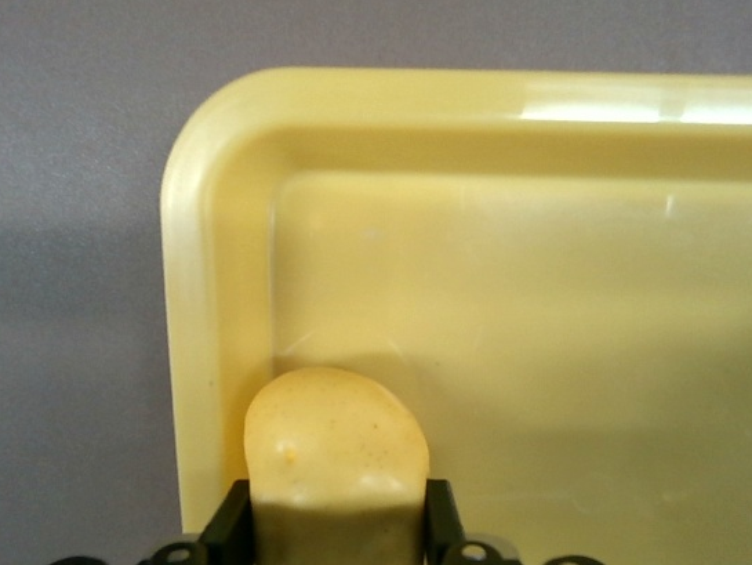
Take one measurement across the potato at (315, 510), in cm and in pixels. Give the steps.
Physical span ≈ 4.4 cm
Opposite edges: (253, 510), (422, 510)
Span in pixels = 422 − 253 = 169 px
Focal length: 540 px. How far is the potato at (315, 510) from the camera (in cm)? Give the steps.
Depth = focal length × physical span ÷ span in pixels = 540 × 4.4 ÷ 169 = 14.1 cm
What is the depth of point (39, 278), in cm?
18.2
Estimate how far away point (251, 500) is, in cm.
14.3
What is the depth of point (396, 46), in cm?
16.2
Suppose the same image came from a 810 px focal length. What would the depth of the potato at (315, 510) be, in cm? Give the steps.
Depth = focal length × physical span ÷ span in pixels = 810 × 4.4 ÷ 169 = 21.1 cm
